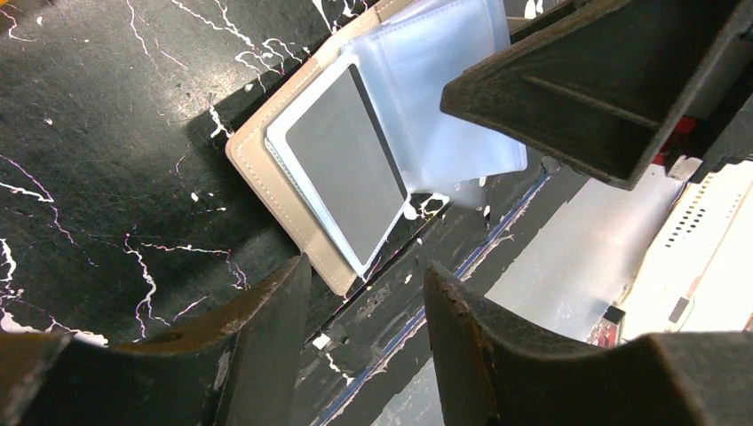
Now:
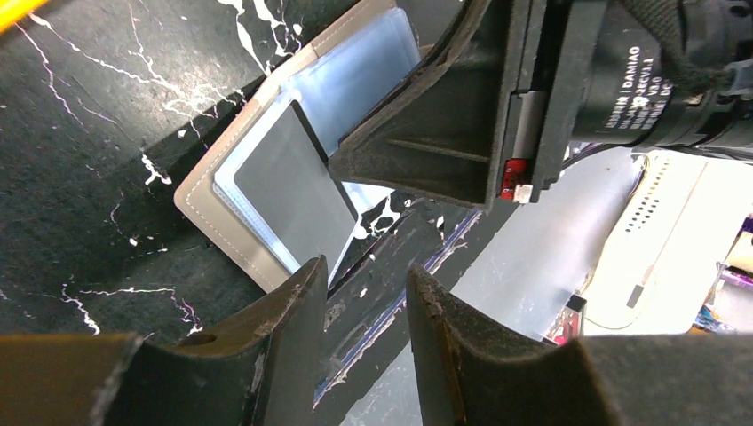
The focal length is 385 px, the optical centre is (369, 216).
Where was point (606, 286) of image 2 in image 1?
[647, 297]
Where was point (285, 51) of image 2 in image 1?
[352, 12]
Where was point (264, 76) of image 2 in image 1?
[328, 36]
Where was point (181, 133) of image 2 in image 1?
[248, 87]
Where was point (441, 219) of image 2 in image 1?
[488, 208]
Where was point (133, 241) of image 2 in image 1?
[194, 196]
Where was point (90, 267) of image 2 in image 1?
[152, 219]
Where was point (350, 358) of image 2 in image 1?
[391, 347]
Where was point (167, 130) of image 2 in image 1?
[235, 81]
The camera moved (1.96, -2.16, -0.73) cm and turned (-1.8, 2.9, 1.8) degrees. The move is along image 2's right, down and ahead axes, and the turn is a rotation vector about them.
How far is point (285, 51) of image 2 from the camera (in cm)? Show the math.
In image 1: (352, 12)
Lens distortion: small
With the camera's turn undone = (352, 12) rotated by (1.8, -2.9, -1.8) degrees = (325, -4)
Shift in y = -4 − 51 = -55 px
Pixels from centre = -4 − 216 = -220 px
Depth = (focal length × move down − pixels from centre × move ahead) ÷ shift = (385 × (-2.16) − (-220) × (-0.73)) ÷ (-55) = (-831.6 − 160.6) ÷ (-55) = -992.2 ÷ (-55) = 18.0 cm
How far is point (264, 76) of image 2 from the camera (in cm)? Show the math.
In image 1: (328, 36)
Lens distortion: small
With the camera's turn undone = (328, 36) rotated by (1.8, -2.9, -1.8) degrees = (301, 21)
Shift in y = 21 − 76 = -55 px
Pixels from centre = 21 − 216 = -195 px
Depth = (focal length × move down − pixels from centre × move ahead) ÷ shift = (385 × (-2.16) − (-195) × (-0.73)) ÷ (-55) = (-831.6 − 142.35) ÷ (-55) = -973.95 ÷ (-55) = 17.7 cm
